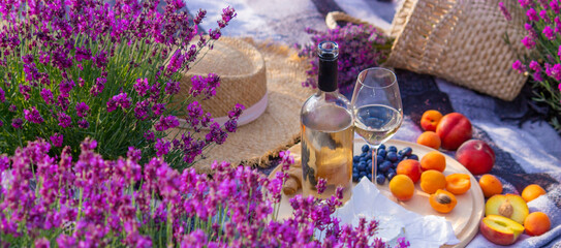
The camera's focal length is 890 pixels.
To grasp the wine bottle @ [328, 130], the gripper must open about 0.09 m.
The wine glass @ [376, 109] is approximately 0.09 m in width.
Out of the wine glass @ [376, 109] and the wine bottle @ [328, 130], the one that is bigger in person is the wine bottle.
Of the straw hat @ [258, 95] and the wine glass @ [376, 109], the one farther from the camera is the straw hat.
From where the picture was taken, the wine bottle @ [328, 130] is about 1.50 m away.
